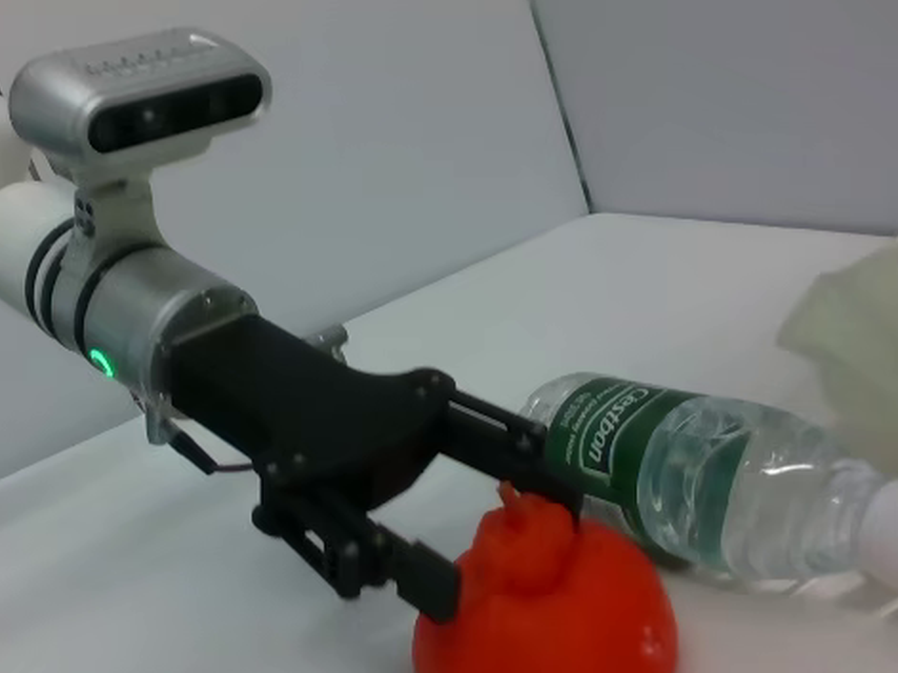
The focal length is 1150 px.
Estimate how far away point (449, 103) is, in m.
0.91
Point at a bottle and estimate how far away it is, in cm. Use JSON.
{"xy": [744, 490], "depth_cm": 37.8}
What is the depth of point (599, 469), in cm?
42.3
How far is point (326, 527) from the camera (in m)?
0.35
